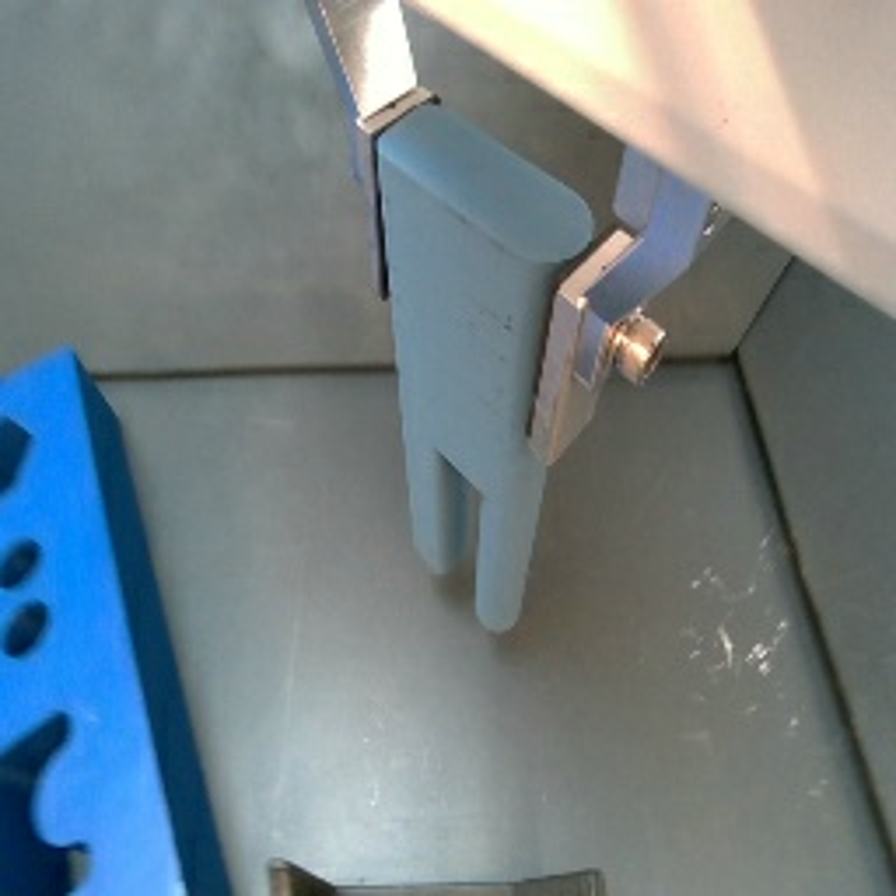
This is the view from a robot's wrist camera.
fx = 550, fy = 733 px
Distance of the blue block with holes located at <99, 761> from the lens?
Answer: Around 20.1 cm
